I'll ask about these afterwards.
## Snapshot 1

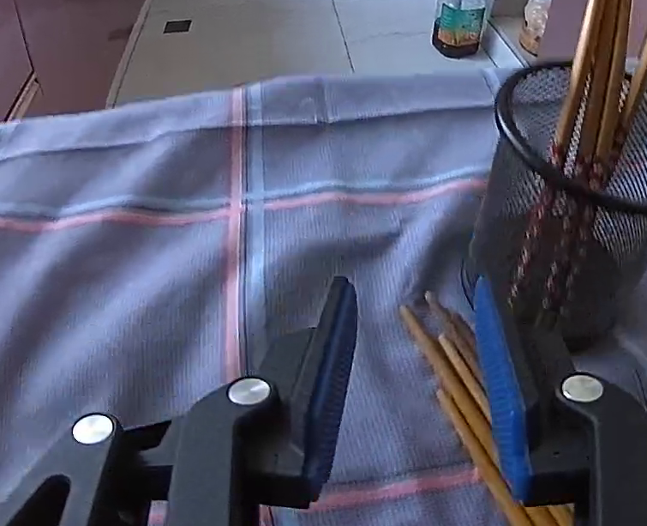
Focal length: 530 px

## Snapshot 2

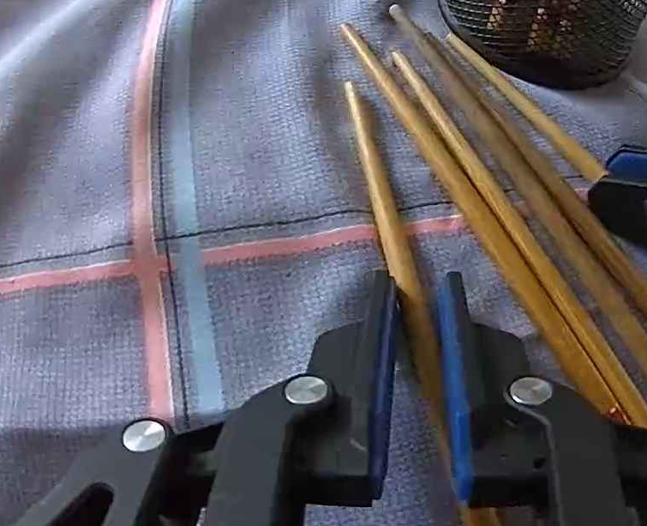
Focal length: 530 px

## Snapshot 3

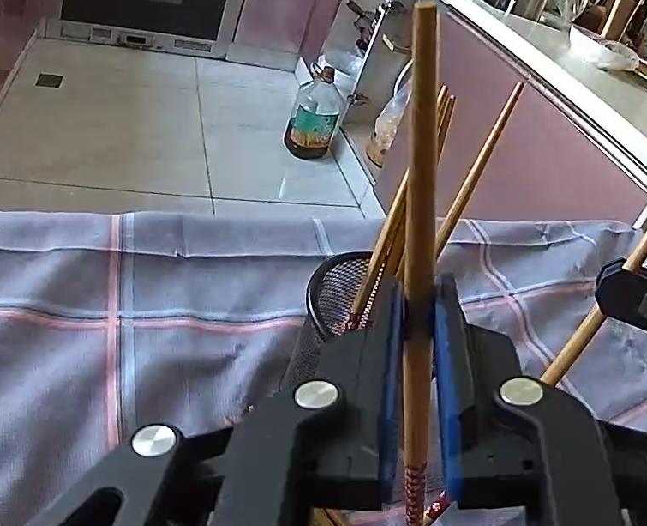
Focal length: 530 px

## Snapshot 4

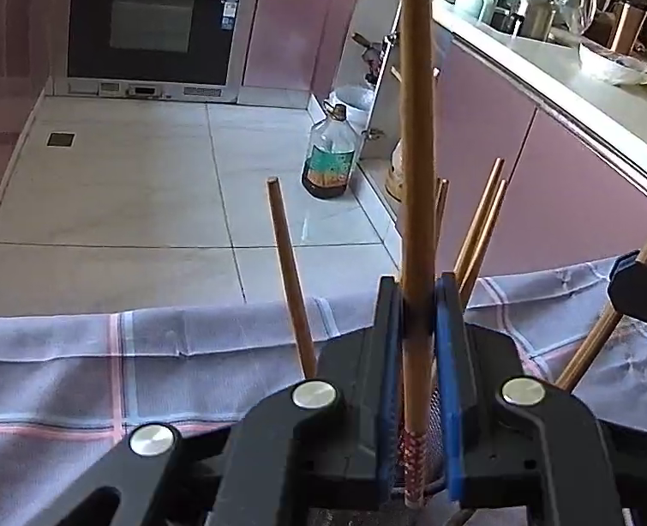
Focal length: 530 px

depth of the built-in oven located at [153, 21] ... 2.029 m
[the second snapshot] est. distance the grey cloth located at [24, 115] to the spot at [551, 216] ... 0.167 m
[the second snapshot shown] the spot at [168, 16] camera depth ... 0.166 m
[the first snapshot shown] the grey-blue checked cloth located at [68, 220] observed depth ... 0.254 m
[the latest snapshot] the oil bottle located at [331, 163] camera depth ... 1.868 m
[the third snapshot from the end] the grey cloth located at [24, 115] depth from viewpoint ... 0.149 m
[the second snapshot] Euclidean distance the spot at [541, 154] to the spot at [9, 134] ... 0.169 m
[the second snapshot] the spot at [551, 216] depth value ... 0.138 m
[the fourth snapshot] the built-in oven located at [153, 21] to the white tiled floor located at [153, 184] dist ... 0.786 m
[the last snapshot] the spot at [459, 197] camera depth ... 1.312 m
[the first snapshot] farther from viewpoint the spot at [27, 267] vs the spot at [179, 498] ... the spot at [27, 267]
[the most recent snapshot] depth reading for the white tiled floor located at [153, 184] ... 1.805 m
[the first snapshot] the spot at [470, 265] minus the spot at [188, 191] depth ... -0.037 m
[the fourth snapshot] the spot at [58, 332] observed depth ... 0.359 m
